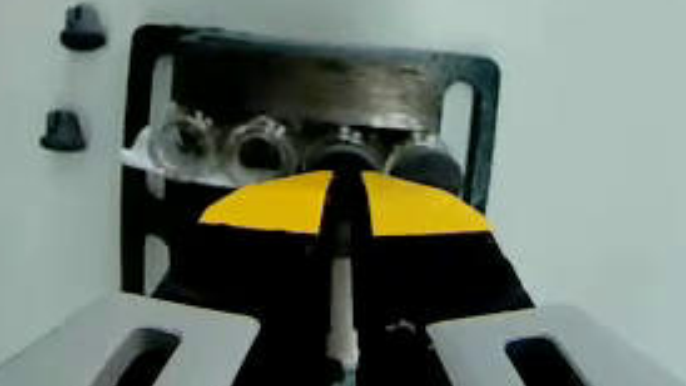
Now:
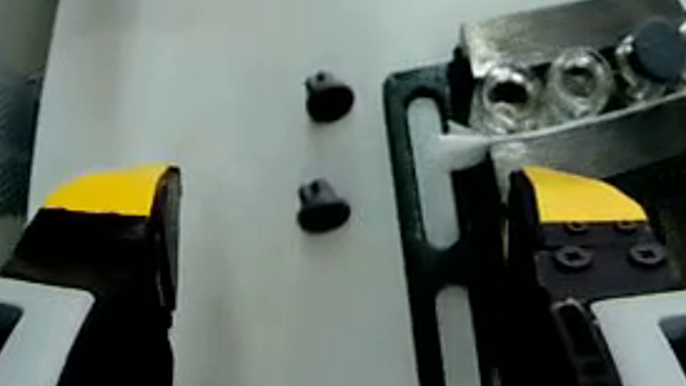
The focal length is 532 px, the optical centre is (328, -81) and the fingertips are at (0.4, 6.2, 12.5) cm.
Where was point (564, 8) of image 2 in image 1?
[298, 57]
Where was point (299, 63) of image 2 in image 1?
out of view
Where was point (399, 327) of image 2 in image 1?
[109, 247]
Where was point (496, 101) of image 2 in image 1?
[176, 136]
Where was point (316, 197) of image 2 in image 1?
[54, 131]
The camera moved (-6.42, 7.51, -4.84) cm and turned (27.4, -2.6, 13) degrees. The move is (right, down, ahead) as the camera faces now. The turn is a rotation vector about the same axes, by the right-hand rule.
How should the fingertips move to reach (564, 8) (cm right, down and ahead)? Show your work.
Same point in image 1: (298, 57)
Lens distortion: noticeable, but triangulation still works here
Corrected for the turn = (298, 57) rotated by (-27.4, 2.6, -13) degrees = (394, 396)
Parallax in y = 396 - 8 = 388 px
Pixels from centre = 396 - (-81) = 477 px
Depth = (focal length * move down - pixels from centre * move ahead) / parallax = (532 * 7.51 - 477 * (-4.84)) / 388 = (3995.32 - (-2308.68)) / 388 = 6304 / 388 = 16.2 cm
Right of the camera ≈ 7.8 cm
Down from the camera ≈ 3.0 cm
Offset = (right, down, depth) - fingertips = (7.8, 3.0, 16.2) - (0.4, 6.2, 12.5) = (7.4, -3.2, 3.7) cm
If I closed now, would that point be between the fingertips? no
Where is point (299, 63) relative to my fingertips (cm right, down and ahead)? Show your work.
Same point in image 1: out of view, so can't triangulate
Depth by eye ≈ 20.7 cm
Right of the camera ≈ -1.2 cm
Down from the camera ≈ 5.8 cm
Offset = (right, down, depth) - fingertips = (-1.2, 5.8, 20.7) - (0.4, 6.2, 12.5) = (-1.6, -0.4, 8.2) cm
If I closed now, would that point be between the fingertips? no
